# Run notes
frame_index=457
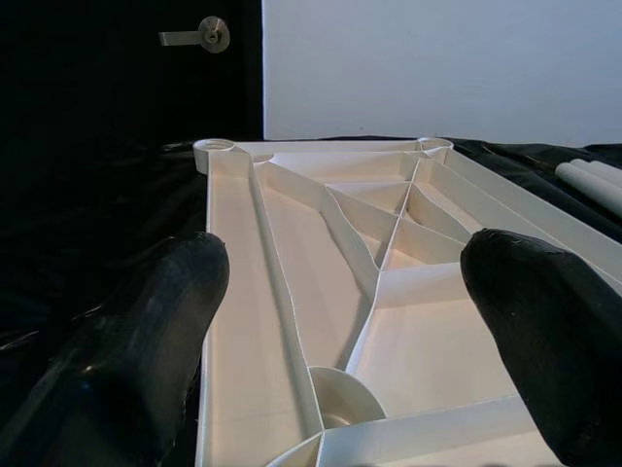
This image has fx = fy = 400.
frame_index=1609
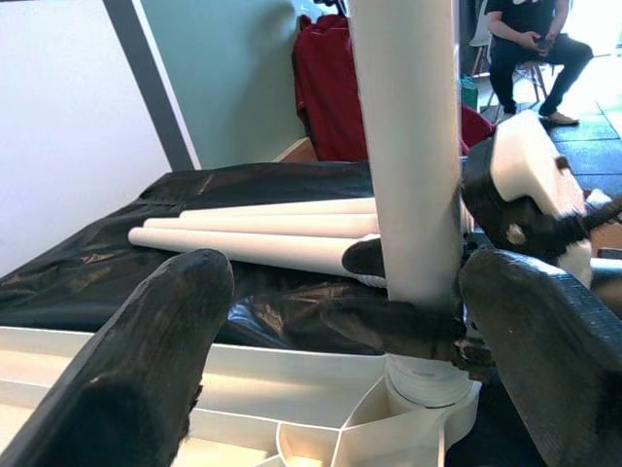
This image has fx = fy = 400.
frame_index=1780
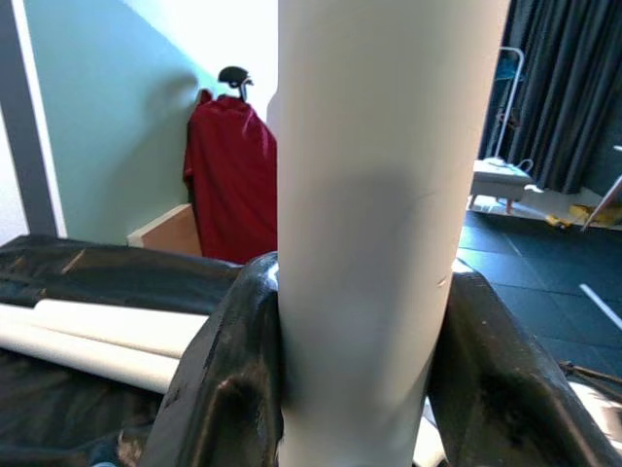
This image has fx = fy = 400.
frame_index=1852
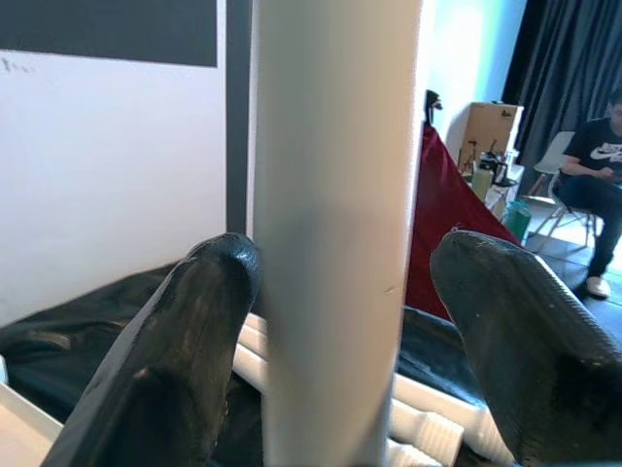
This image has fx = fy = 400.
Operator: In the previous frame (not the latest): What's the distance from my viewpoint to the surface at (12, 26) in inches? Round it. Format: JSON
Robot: {"result_in": 28}
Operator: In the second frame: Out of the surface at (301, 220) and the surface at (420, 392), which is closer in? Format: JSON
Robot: {"result": "surface at (420, 392)"}
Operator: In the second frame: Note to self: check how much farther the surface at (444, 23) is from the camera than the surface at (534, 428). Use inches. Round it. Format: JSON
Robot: {"result_in": 3}
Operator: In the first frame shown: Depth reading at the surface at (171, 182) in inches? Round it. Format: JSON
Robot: {"result_in": 19}
